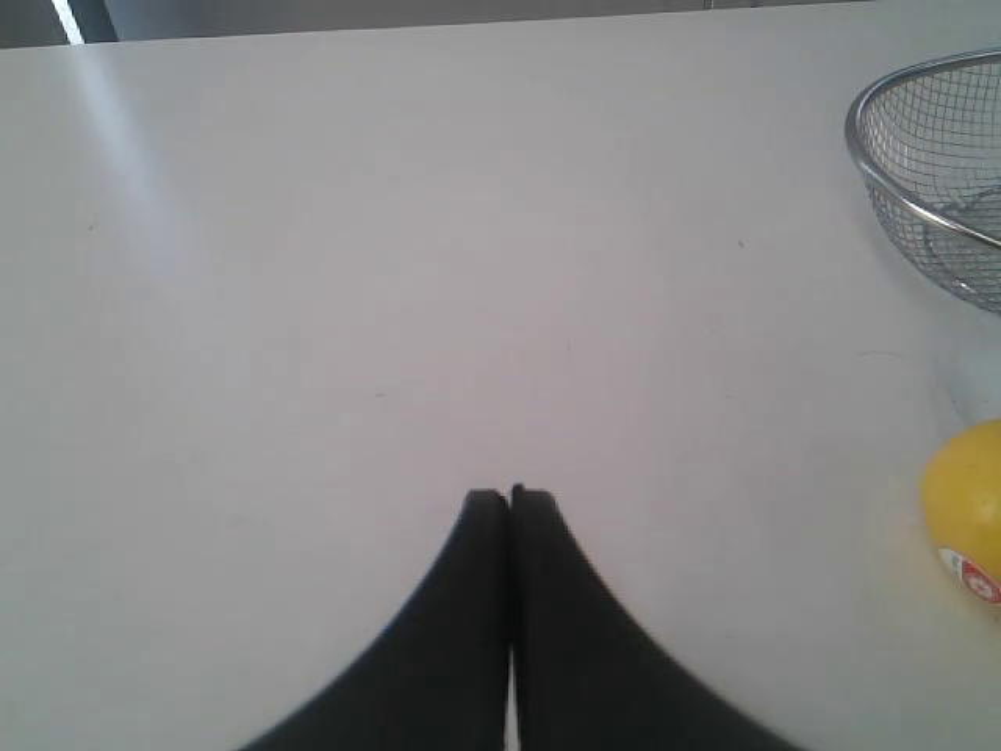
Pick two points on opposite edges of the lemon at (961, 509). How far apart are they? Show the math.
Physical size ≈ 4.6 cm
Edges: (961, 434), (961, 582)
Size in the image = 582 - 434 = 148 px
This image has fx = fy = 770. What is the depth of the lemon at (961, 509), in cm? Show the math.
Depth = focal length × physical size / size in the image = 770 × 4.6 / 148 = 23.9 cm
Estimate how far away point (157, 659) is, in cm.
24.2
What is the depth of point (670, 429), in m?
0.309
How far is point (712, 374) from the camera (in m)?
0.333
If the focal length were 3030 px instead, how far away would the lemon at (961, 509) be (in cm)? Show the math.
Depth = focal length × physical size / size in the image = 3030 × 4.6 / 148 = 94.2 cm
